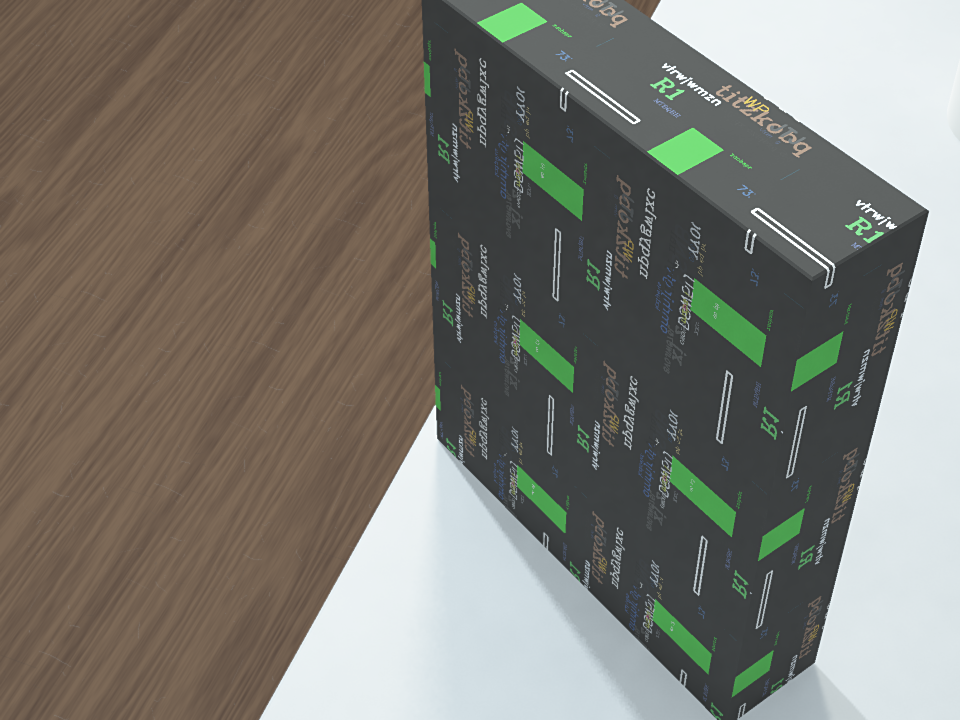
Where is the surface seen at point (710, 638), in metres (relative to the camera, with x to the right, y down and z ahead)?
(0.095, 0.114, 0.686)

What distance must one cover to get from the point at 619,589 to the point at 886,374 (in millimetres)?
186

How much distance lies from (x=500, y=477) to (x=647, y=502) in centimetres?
12.2

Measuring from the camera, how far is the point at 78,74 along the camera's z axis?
2.513 m

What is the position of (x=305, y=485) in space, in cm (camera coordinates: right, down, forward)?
(-20.5, 14.7, 196.2)

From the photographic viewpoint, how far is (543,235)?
0.646 metres

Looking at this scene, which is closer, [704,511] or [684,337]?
[684,337]

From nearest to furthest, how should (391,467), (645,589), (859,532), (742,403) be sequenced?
1. (742,403)
2. (645,589)
3. (859,532)
4. (391,467)

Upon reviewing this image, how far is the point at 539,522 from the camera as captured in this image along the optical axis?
0.771 metres

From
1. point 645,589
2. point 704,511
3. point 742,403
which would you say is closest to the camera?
point 742,403

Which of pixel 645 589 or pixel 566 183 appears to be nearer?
pixel 566 183

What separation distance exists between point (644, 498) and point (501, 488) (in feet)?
0.411

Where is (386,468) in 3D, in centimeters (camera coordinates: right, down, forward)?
(-11.1, 12.9, 197.9)

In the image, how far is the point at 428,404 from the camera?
6.724 feet

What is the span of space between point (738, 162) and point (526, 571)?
27.4 centimetres

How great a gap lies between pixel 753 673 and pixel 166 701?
117.8 cm

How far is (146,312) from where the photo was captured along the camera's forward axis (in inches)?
85.12

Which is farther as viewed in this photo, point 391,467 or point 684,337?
point 391,467

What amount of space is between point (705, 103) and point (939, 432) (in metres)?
0.314

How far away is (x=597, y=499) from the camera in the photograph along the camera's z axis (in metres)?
0.712

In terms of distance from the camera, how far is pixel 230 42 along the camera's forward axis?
8.423 ft

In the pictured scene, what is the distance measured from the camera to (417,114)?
244.3 centimetres

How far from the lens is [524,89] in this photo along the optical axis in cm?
60.8
